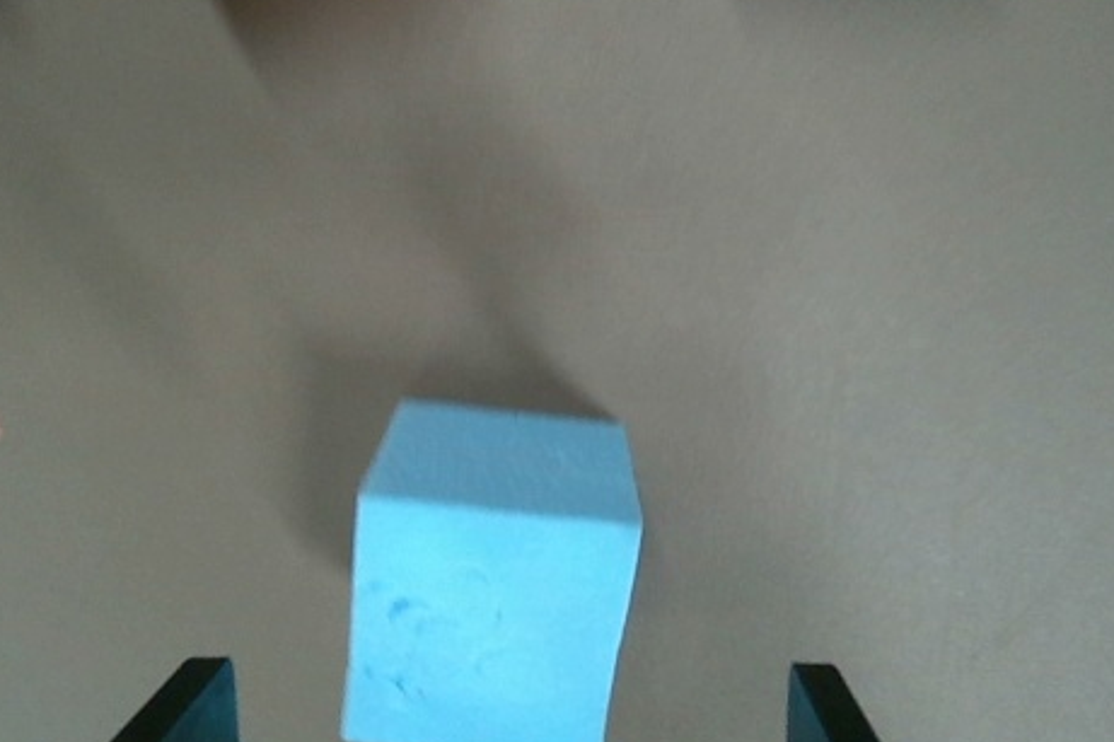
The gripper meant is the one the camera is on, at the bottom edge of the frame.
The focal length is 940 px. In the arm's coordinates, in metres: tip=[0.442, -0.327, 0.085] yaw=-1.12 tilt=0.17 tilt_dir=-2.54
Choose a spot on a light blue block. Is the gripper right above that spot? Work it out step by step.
Light blue block: at (501, 520)
Where the gripper would land: (516, 621)
Gap right in the picture ≈ -0.002 m
Gap up in the picture ≈ 0.023 m
Picture right, in the arm's axes = (cos(yaw), sin(yaw)) = (cos(-1.12), sin(-1.12)) = (0.436, -0.900)
Picture up, in the arm's axes = (-sin(yaw), cos(yaw)) = (0.900, 0.436)
Move = gap right × picture right + gap up × picture up = -0.002 × (0.436, -0.900) + 0.023 × (0.900, 0.436) = (0.020, 0.012) m
New position = tip + move = (0.442, -0.327) + (0.020, 0.012) = (0.462, -0.315) m
Distance to move = √(0.020² + 0.012²) = 0.023 m
Lined up (within 0.02 m)? 0.023 ≥ 0.02, so no
